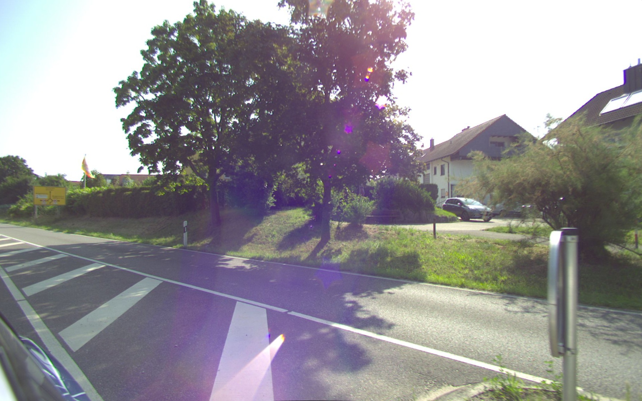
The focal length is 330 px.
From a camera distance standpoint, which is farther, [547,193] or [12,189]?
[12,189]

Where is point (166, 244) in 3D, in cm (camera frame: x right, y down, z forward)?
(-660, 192, 1472)

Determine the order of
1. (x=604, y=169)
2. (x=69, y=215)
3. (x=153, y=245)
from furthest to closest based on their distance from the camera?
1. (x=69, y=215)
2. (x=153, y=245)
3. (x=604, y=169)

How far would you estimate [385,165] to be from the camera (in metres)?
10.6

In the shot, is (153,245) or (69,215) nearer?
(153,245)

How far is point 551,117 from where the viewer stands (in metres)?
8.15

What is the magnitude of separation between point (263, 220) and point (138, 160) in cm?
719

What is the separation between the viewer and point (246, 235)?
14277mm

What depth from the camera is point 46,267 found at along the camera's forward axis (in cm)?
825

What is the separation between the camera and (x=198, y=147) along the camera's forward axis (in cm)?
1526

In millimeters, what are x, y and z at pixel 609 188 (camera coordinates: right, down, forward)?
(5967, -216, 6777)

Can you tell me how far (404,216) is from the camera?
19.4 m

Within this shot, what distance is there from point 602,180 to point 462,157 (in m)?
33.3

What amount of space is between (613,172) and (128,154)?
17689mm

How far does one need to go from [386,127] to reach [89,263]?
9.79 meters

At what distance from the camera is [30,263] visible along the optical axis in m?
8.98

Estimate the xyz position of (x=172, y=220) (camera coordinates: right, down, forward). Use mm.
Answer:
(-8752, 1249, 20271)

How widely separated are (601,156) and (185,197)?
19.7 metres

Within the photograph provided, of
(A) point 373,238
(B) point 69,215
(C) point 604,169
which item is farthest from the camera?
(B) point 69,215

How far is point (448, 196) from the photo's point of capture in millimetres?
39409

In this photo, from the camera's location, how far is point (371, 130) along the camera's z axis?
424 inches

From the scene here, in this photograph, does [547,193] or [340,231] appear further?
[340,231]

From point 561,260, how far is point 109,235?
22.5 meters
